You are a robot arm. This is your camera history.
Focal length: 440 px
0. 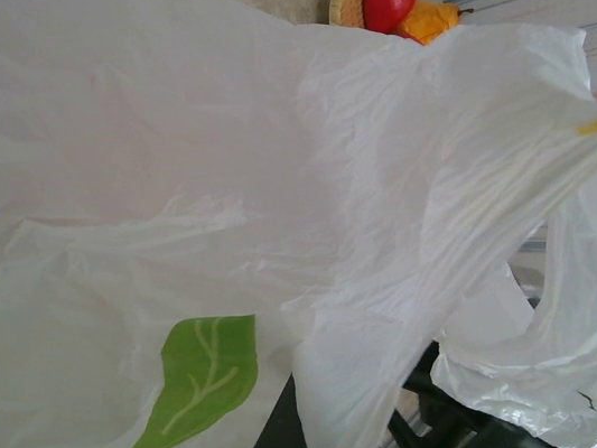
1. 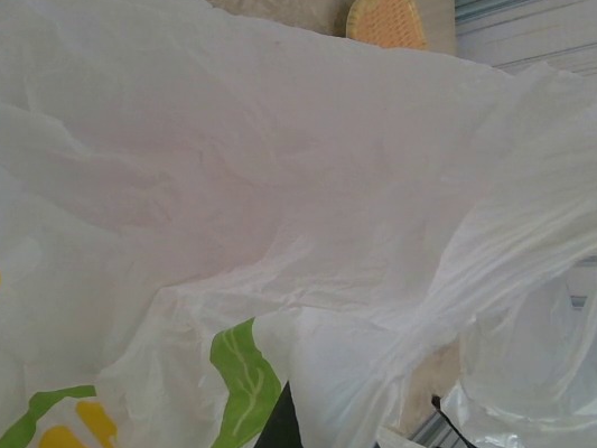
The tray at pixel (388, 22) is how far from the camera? 51.0cm
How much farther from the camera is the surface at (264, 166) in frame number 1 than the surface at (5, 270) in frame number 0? 7.5cm
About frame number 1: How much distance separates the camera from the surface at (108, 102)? 23.9cm
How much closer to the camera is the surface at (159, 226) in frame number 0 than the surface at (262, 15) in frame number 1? 11.5cm
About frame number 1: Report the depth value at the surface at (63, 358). 22.3cm
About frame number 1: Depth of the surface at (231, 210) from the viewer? 27.0cm
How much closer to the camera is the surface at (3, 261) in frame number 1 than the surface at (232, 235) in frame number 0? 4.1cm
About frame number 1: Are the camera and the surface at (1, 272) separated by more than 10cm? yes
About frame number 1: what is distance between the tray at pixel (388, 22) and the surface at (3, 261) 46.5cm
